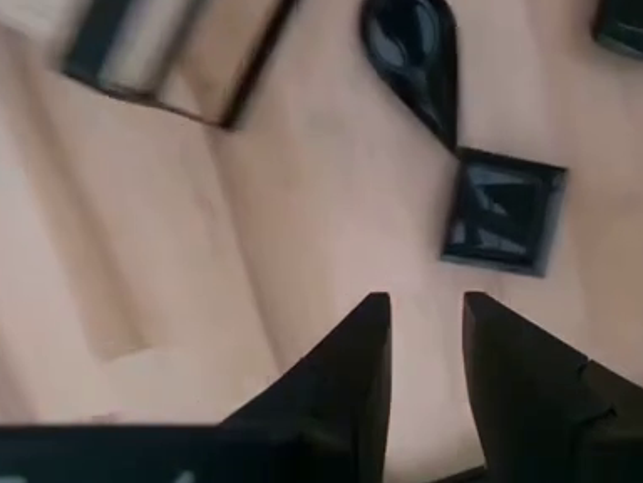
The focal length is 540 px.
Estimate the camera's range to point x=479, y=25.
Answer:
I'd say 0.282 m.
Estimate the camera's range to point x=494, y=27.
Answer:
I'd say 0.282 m.
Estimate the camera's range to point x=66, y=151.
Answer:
I'd say 0.293 m.
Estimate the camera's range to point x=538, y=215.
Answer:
I'd say 0.289 m.
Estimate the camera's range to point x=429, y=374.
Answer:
I'd say 0.316 m.
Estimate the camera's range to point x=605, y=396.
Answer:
I'd say 0.062 m.
